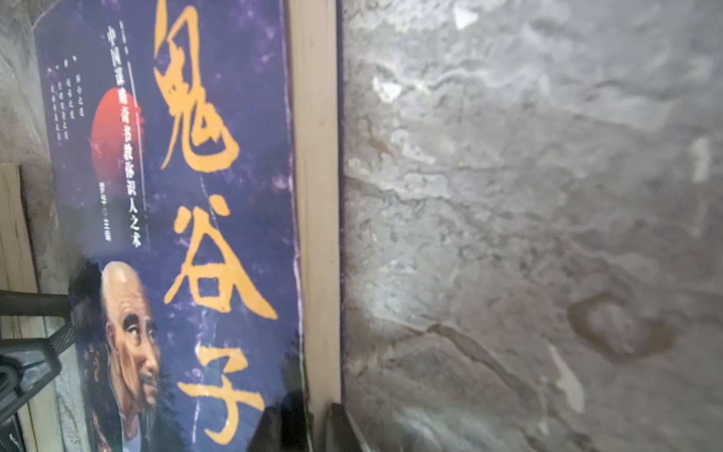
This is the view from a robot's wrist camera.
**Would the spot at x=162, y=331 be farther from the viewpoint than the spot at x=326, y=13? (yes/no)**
yes

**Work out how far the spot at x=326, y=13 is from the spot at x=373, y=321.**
Around 3 in, point to point.

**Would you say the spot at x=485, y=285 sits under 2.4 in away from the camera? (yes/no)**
no

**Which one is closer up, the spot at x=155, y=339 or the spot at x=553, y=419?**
The spot at x=553, y=419.

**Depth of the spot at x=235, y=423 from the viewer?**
It's 4 in away.

